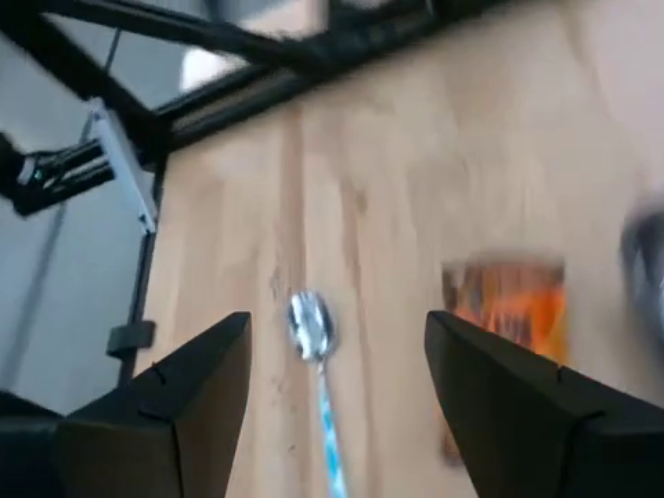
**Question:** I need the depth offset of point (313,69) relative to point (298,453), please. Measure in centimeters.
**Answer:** About 14.1 centimetres.

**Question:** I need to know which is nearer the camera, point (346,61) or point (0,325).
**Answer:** Point (346,61) is in front.

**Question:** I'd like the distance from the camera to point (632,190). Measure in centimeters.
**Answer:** It's about 29.6 centimetres away.

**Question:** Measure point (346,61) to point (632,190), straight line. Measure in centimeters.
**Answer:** It's about 27.3 centimetres.

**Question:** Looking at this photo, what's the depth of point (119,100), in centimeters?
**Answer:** Roughly 46.7 centimetres from the viewpoint.

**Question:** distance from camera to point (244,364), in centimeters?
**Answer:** Close to 9.3 centimetres.

